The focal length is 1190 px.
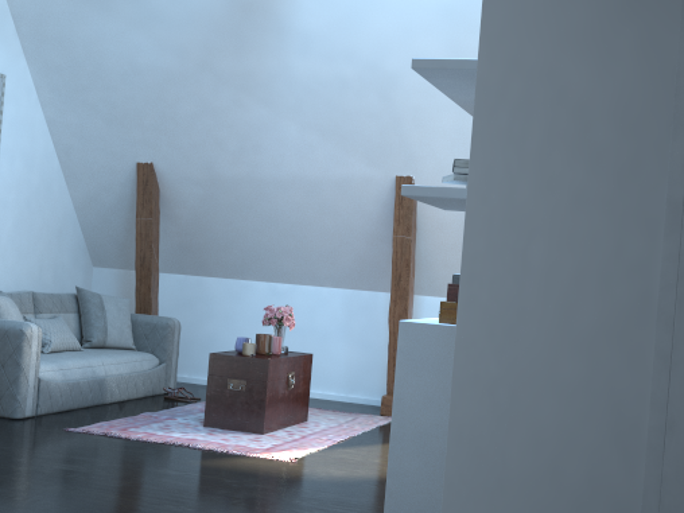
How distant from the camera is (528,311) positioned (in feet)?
8.59

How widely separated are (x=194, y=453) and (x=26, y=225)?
3.69 meters

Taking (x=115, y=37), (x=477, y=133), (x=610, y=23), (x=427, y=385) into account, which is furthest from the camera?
(x=115, y=37)

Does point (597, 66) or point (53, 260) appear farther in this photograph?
point (53, 260)

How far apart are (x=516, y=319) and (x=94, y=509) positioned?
2.95 metres

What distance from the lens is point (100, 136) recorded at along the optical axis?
981cm

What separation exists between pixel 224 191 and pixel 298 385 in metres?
2.17

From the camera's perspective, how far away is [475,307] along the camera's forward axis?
2.79 meters

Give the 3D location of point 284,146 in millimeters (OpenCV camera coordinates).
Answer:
(-451, -866, 9355)

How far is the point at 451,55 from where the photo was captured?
27.7 ft

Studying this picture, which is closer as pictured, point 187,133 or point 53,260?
point 187,133

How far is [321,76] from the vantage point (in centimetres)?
884

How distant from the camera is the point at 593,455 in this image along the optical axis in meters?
2.40

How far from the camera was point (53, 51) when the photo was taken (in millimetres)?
9384

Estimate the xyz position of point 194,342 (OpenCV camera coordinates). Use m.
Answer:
(-1.31, 0.76, 10.52)

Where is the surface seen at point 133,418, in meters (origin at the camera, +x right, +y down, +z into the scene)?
(-1.39, 1.08, 7.93)

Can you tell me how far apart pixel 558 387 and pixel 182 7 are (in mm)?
6820

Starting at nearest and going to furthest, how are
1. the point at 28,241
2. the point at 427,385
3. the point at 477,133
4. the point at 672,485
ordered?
1. the point at 672,485
2. the point at 477,133
3. the point at 427,385
4. the point at 28,241

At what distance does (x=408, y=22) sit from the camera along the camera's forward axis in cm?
837

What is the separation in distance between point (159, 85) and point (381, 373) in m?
3.00

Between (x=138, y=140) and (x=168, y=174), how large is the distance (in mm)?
385

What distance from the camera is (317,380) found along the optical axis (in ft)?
33.4

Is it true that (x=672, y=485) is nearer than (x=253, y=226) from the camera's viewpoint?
Yes
